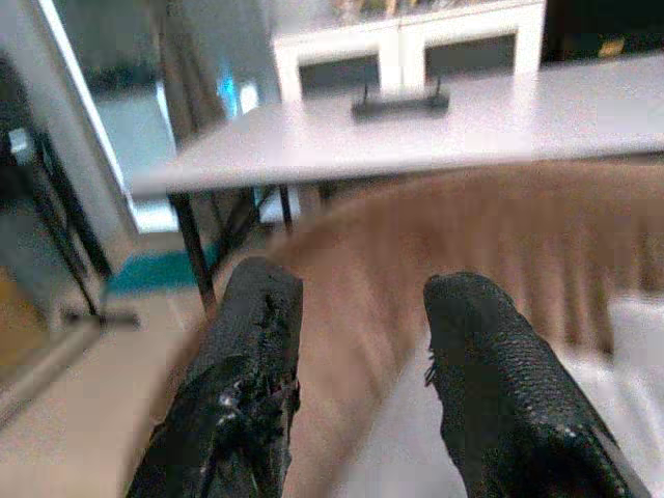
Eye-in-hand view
Looking through the camera, the surface at column 355, row 337 is about 0.46 metres away.
As the crow flies, the surface at column 593, row 215 to the surface at column 375, row 49 is 0.82 metres.
The vector from the surface at column 331, row 430 to the surface at column 355, row 337 has a length of 0.10 metres.
Relative to the camera, the surface at column 375, row 49 sits at a depth of 1.09 metres.
Along the camera's viewing axis, the surface at column 593, row 215 is 0.45 metres out.
Between the surface at column 359, row 39 and the surface at column 331, row 430, the nearer to the camera turns out to be the surface at column 331, row 430.
The distance between the lens and the surface at column 578, row 333 is 0.45 metres.
Between the surface at column 359, row 39 and the surface at column 446, row 19, the distance is 0.22 metres.
